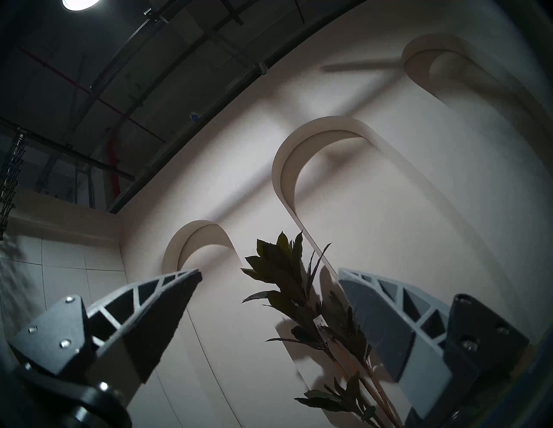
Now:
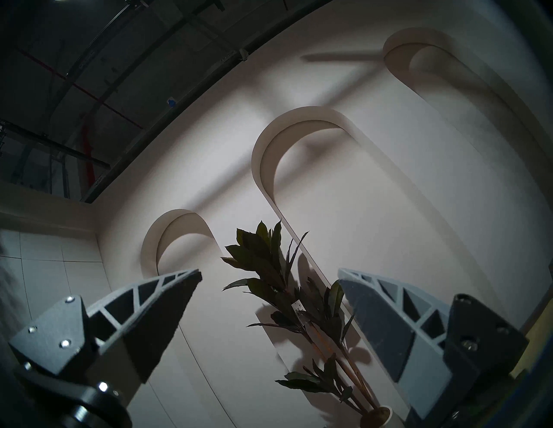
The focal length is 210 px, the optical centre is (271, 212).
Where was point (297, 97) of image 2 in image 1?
[317, 108]
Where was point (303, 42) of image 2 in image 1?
[322, 53]
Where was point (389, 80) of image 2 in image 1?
[410, 87]
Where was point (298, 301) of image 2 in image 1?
[320, 316]
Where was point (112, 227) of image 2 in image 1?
[136, 237]
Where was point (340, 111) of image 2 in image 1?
[361, 120]
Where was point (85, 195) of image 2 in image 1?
[110, 206]
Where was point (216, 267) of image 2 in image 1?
[236, 278]
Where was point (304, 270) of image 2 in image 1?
[327, 284]
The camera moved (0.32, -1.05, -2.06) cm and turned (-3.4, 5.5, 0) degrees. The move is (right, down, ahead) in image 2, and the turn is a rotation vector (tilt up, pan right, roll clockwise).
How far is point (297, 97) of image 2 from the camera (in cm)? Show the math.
Match in image 1: (317, 108)
Lens distortion: small
Corrected for the turn = (317, 108) rotated by (3.4, -5.5, 0) degrees = (297, 94)
Shift in y = 94 - 97 = -3 px, too small to triangulate
Depth ≈ 156.9 cm
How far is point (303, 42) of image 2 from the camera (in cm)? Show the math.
Match in image 1: (322, 53)
Lens distortion: too large to triangulate
Depth ≈ 166.6 cm
